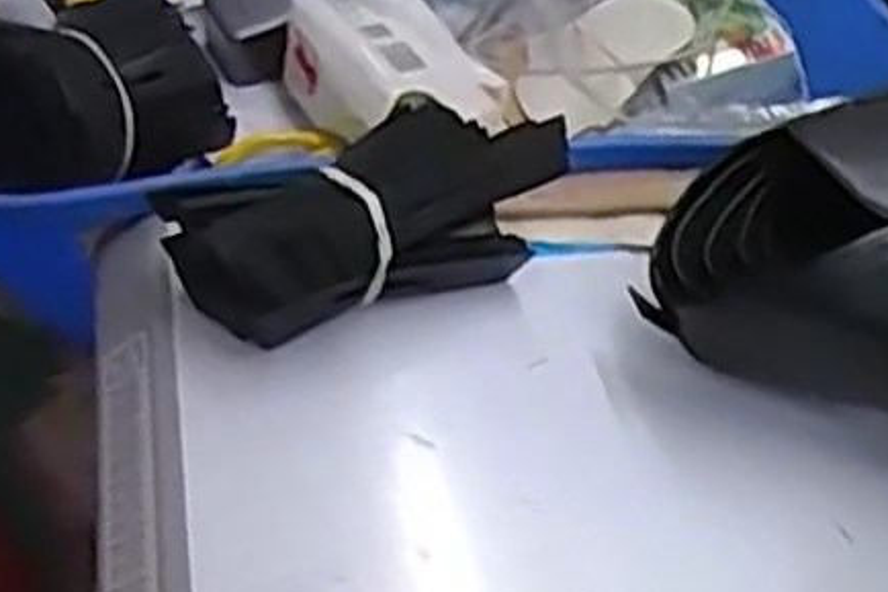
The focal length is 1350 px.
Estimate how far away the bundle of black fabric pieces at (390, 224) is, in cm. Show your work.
Endpoints: (176, 275), (569, 155)
Actual size ≈ 18.7 cm
Apparent size = √((569 − 176)² + (275 − 155)²) = 411 px
Distance = focal length × actual size / apparent size = 1350 × 18.7 / 411 = 61.4 cm
